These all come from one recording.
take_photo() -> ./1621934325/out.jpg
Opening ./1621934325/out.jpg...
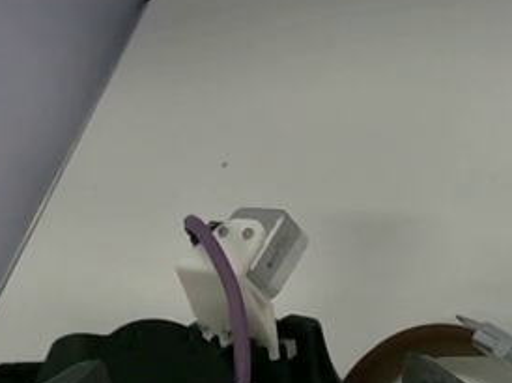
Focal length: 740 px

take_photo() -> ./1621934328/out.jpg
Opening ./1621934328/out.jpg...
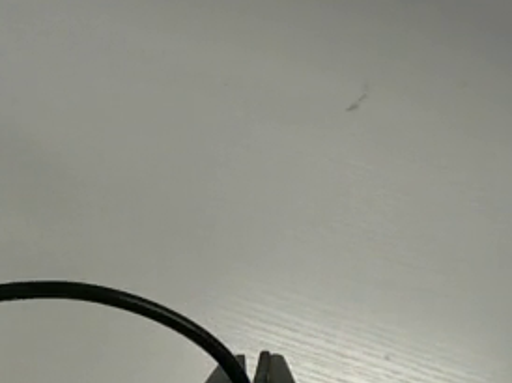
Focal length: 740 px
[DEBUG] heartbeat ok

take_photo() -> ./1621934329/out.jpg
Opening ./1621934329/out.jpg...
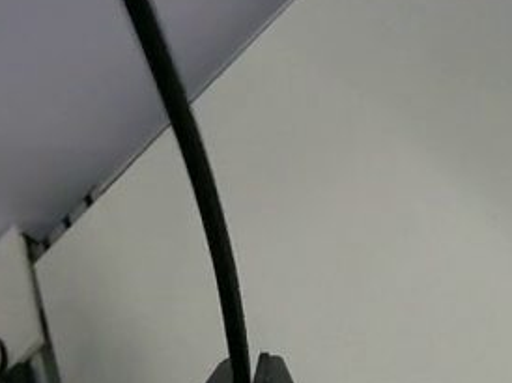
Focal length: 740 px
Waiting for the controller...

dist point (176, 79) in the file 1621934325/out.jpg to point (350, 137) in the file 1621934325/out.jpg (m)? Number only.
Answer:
0.272
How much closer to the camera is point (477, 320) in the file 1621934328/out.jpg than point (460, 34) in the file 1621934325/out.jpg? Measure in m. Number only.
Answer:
0.159
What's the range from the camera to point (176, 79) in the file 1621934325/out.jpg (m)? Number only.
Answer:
0.815
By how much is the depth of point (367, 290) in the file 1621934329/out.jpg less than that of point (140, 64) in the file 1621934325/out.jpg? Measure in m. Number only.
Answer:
0.490
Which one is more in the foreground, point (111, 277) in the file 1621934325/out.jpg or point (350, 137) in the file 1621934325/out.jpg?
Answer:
point (350, 137) in the file 1621934325/out.jpg
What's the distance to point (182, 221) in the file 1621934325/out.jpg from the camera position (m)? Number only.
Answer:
0.685
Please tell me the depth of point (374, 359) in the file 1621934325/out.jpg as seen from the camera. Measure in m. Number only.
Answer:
0.459
